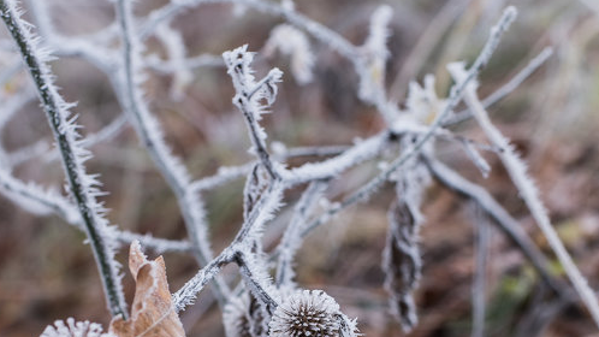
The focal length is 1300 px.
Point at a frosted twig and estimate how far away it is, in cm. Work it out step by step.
Position in the image: (430, 130)
Opposite edges: (307, 234), (514, 7)
Size in pixels = sqrt((514 - 307)**2 + (234 - 7)**2) = 307 px
Real size ~ 8.8 cm
Depth = focal length * real size / size in pixels = 1300 * 8.8 / 307 = 37.3 cm
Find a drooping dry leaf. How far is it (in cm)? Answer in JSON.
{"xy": [154, 321], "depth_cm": 28.9}
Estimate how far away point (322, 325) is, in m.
0.289
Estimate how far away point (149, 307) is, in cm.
28.8
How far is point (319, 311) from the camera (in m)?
0.288
